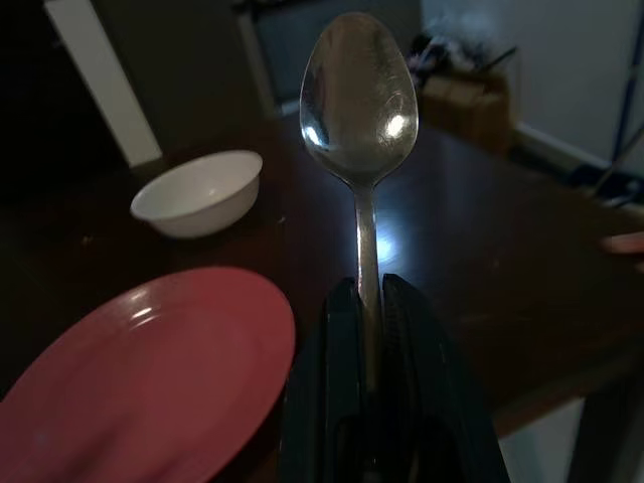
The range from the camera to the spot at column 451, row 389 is 7.0cm.
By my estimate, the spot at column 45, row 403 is 26.5cm from the camera.
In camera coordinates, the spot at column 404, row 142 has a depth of 13.1cm.
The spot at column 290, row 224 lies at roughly 40.8cm from the camera.
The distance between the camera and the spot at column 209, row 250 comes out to 40.4cm.
